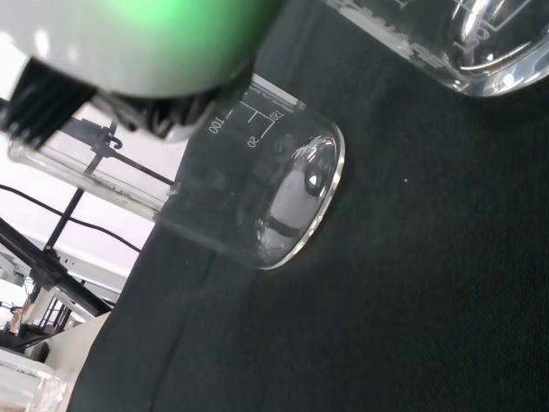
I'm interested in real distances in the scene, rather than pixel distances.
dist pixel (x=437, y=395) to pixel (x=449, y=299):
0.8 in.
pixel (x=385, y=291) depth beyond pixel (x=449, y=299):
0.9 in.
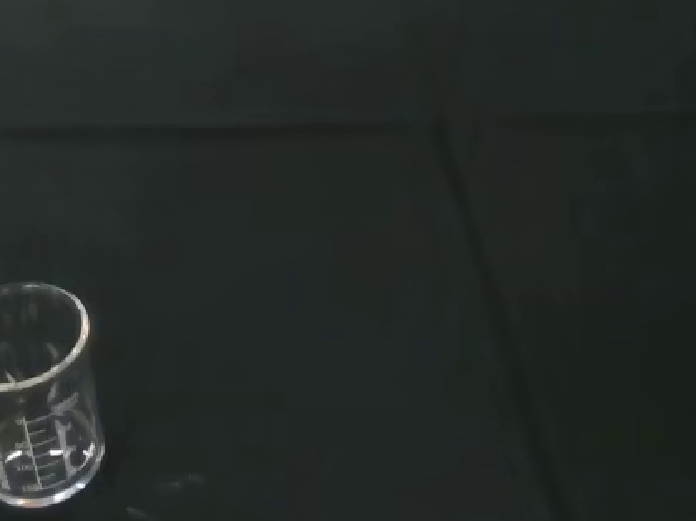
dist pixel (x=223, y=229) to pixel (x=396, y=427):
7.4 in.
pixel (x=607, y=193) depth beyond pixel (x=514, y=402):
5.4 in.
